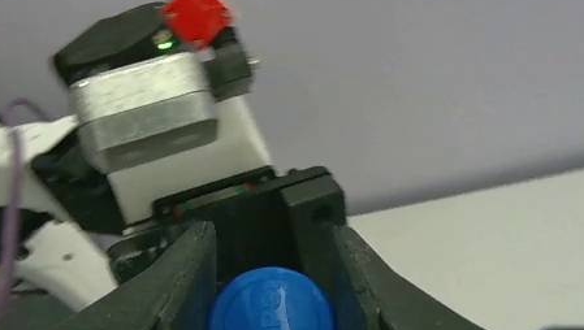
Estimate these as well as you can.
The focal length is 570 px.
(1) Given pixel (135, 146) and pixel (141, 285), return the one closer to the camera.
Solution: pixel (141, 285)
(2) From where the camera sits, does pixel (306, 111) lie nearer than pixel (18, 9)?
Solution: no
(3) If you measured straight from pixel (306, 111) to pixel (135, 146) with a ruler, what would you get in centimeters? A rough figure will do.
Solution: 57
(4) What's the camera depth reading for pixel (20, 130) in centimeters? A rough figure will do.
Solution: 41
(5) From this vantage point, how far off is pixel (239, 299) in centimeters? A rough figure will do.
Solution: 12
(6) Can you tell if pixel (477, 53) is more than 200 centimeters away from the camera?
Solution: no
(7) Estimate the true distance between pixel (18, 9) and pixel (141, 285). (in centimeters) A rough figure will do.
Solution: 59
